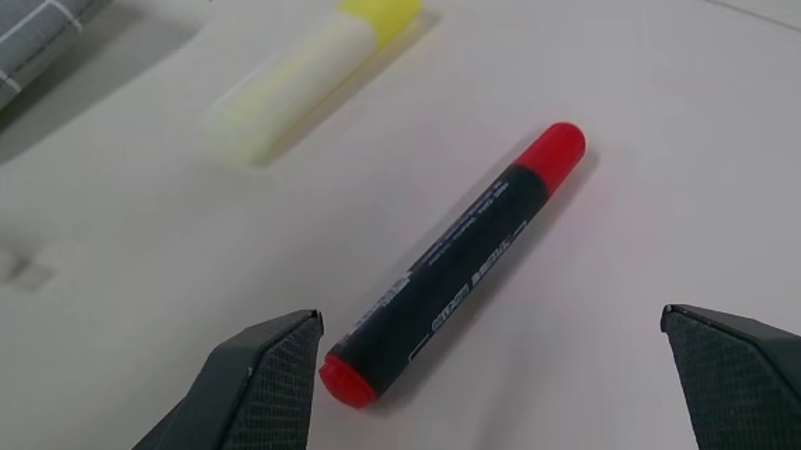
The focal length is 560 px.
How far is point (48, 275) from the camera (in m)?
0.175
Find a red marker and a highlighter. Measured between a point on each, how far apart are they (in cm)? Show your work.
Red marker: pixel (372, 355), depth ≈ 15.5 cm
Highlighter: pixel (250, 119), depth ≈ 21.3 cm
Offset across the image ≈ 10.1 cm
Depth offset = 21.3 - 15.5 = 5.8 cm
Total distance = √(offset across the image² + depth offset²) = √(10.1² + 5.8²) = 11.6 cm
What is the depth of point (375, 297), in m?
0.177
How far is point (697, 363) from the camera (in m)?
0.090
